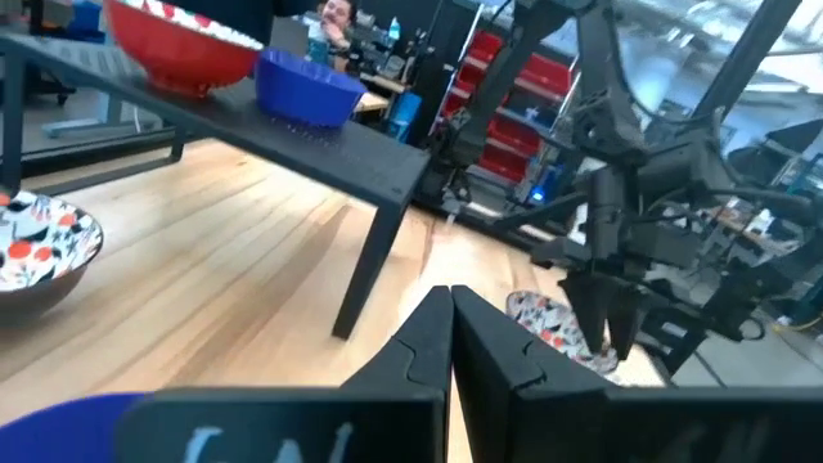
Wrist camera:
Is the blue bowl @ x=310, y=94 less than 52 cm from the gripper's fingertips? Return a boolean.
=> True
Left or right of the claw is the patterned bowl @ x=49, y=232?
=> Left.
How deep is the patterned bowl @ x=49, y=232 relative to the fingertips, in the gripper's pointing direction?
=> 16.7 cm.
